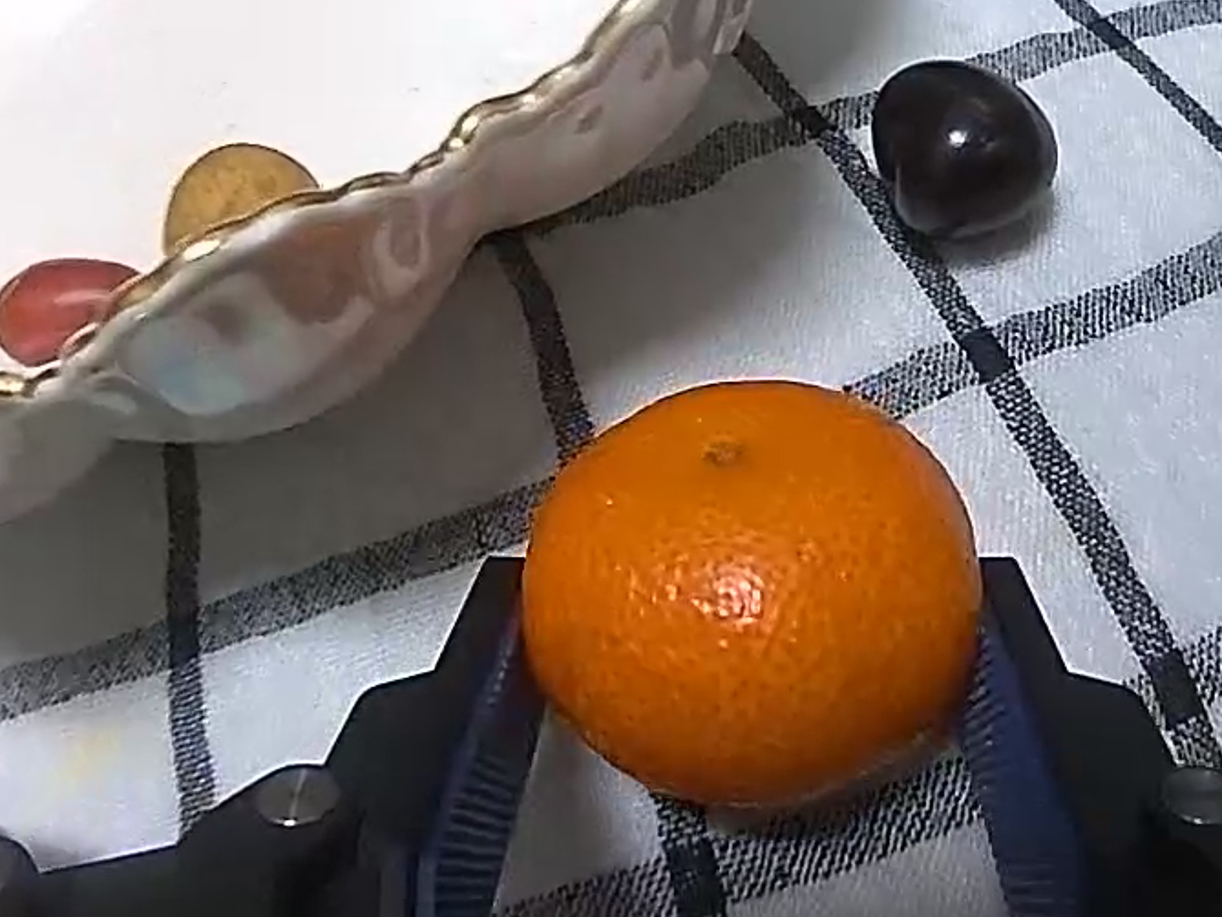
Query: To help someone find the dark plum, should I tell them to look right of the mandarin near x=751, y=592 in the image?
1: yes 2: no
Result: 1
Query: From the camera, which is not to the right of the other, the dark plum or the mandarin near x=751, y=592?
1: the mandarin 2: the dark plum
Result: 1
Query: Pulled directly away from the camera, would the dark plum lead the way ahead of the mandarin near x=751, y=592?
1: yes 2: no
Result: 1
